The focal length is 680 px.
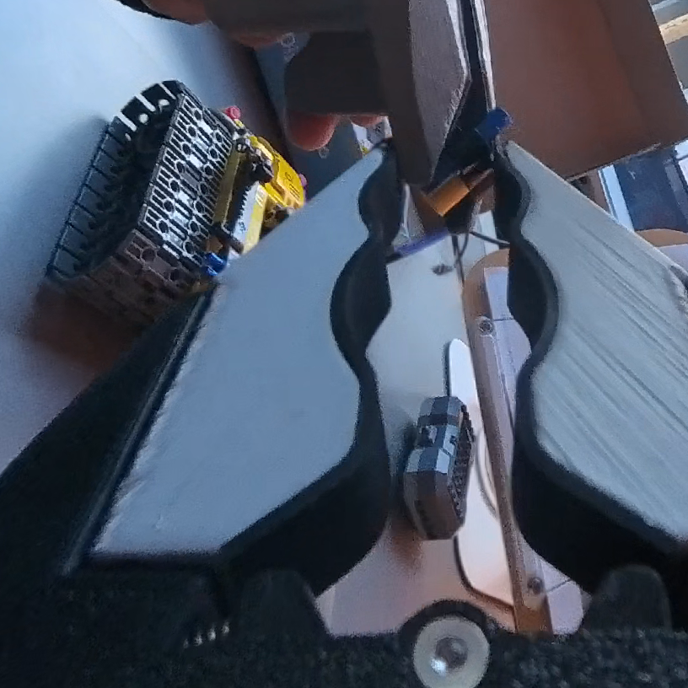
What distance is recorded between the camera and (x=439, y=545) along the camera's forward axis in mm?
551

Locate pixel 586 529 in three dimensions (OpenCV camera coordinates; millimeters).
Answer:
(25, 18, 70)

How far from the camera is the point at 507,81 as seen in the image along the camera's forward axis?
65.3cm

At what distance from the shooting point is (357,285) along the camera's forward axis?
99mm

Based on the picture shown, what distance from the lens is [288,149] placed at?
49.9cm

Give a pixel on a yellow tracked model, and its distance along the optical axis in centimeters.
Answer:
(171, 218), 30.4 centimeters

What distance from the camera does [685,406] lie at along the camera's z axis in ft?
0.244

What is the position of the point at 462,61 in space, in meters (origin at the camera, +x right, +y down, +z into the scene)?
(0.026, -0.061, 0.136)

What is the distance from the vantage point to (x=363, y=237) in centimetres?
10.5

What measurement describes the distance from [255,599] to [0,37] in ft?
1.070

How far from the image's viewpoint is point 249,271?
0.101 m

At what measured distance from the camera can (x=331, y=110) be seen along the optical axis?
18.8 centimetres
